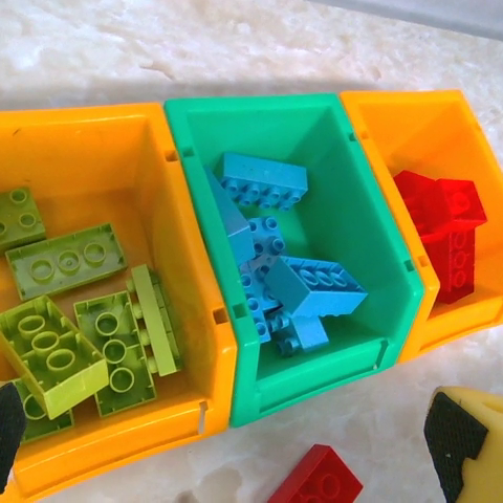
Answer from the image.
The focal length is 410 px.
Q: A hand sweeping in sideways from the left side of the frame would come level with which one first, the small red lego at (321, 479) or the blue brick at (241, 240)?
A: the blue brick
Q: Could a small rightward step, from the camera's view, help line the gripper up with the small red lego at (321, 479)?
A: yes
